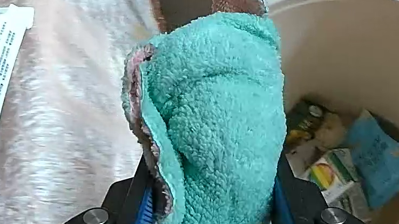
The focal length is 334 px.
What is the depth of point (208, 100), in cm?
9.7
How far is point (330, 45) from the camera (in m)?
0.335
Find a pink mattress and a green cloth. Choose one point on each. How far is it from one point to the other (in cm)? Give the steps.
Pink mattress: pixel (64, 21), depth ≈ 27.8 cm
Green cloth: pixel (215, 118), depth ≈ 9.5 cm
Difference across the image ≈ 14.2 cm
Depth difference = 27.8 − 9.5 = 18.3 cm
Straight-line distance = √(difference across the image² + depth difference²) = √(14.2² + 18.3²) = 23.2 cm
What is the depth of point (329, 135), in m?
0.428
